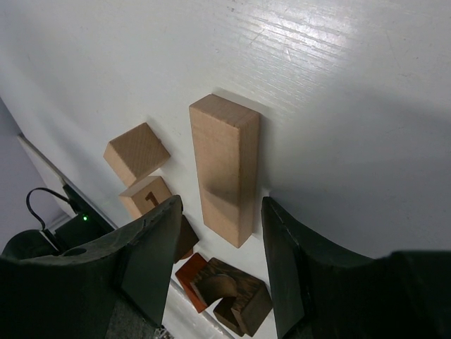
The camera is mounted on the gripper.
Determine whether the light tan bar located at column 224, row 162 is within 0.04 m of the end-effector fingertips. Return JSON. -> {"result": true}
